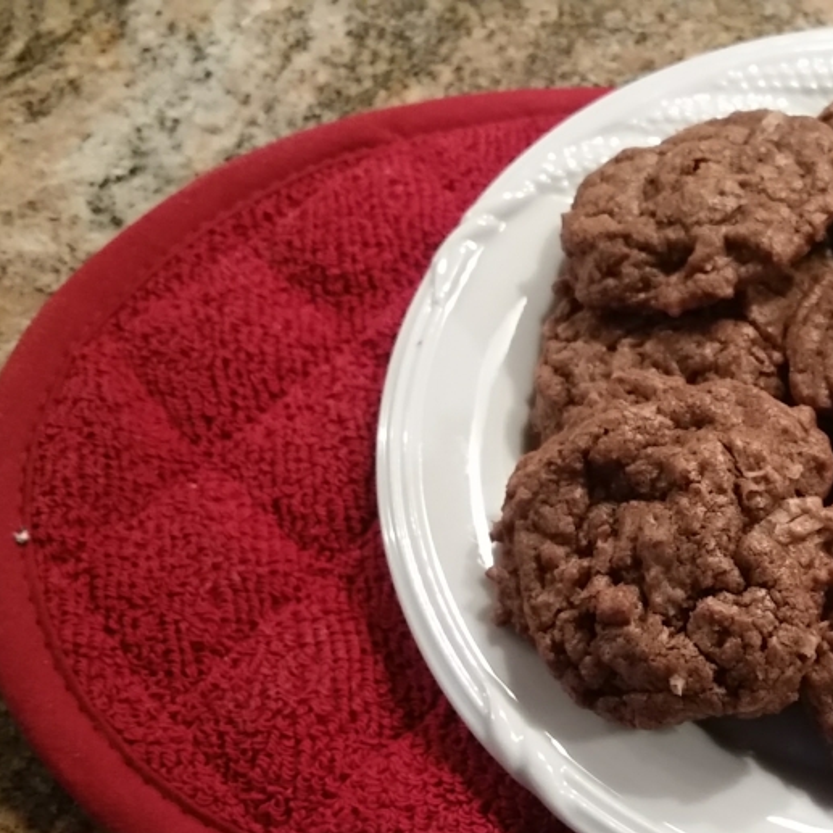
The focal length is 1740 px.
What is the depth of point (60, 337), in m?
0.427
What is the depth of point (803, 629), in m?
0.336
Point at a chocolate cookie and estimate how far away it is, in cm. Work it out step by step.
Location: (671, 555)
Edge pixels: (567, 690), (783, 406)
Apparent span = sqrt((783 - 567)^2 + (690 - 406)^2) = 357 px
Real span: about 7.0 cm
Distance from the camera = focal length * real span / apparent span = 1740 * 7.0 / 357 = 34.1 cm
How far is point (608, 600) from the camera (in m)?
0.341
